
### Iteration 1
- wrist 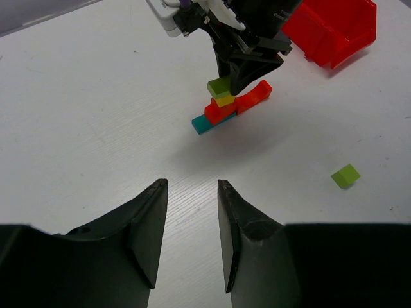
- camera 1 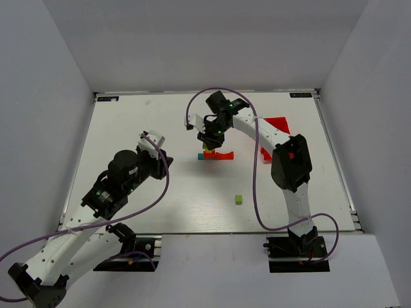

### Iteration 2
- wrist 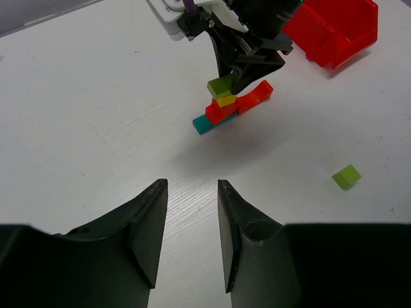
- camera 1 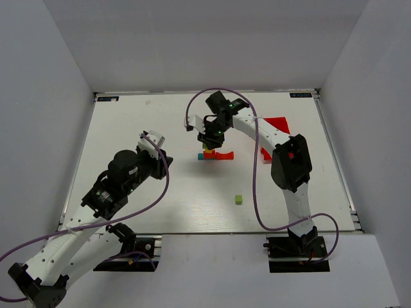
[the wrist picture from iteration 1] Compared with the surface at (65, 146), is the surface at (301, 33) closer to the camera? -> No.
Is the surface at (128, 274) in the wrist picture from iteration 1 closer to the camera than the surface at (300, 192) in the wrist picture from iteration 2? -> Yes.
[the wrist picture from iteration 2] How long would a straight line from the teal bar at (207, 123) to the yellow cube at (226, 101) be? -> About 69 millimeters.
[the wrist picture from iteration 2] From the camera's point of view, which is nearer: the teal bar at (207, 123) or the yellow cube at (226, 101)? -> The yellow cube.
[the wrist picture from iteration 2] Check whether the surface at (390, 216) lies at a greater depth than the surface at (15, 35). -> No.
